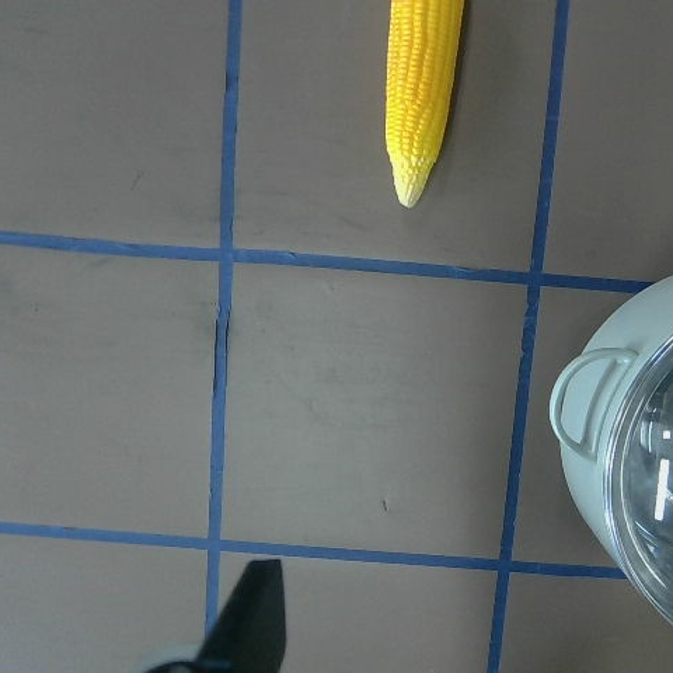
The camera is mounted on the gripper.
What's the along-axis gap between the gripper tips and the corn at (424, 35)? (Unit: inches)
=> 12.2 inches
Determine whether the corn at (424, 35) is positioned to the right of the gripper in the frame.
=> No
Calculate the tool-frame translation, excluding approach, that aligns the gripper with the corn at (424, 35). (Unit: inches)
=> 0.5 inches left, then 9.2 inches up
